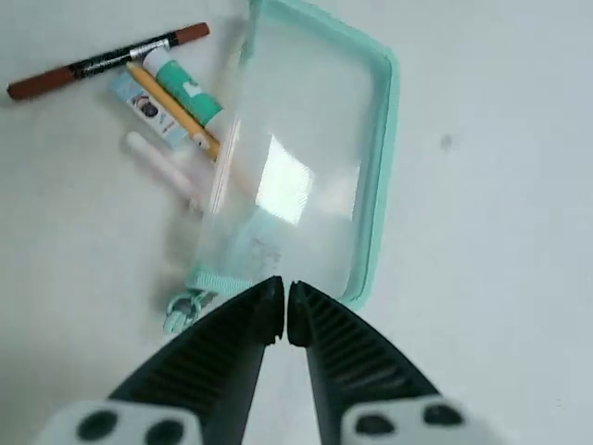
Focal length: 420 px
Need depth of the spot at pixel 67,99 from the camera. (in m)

0.289 m

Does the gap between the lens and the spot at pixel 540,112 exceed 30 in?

no

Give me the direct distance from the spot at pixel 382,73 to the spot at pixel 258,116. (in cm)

10.8 cm

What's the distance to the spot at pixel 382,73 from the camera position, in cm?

34.0 cm

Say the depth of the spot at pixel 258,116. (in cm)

31.6 cm

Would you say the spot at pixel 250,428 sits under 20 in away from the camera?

yes

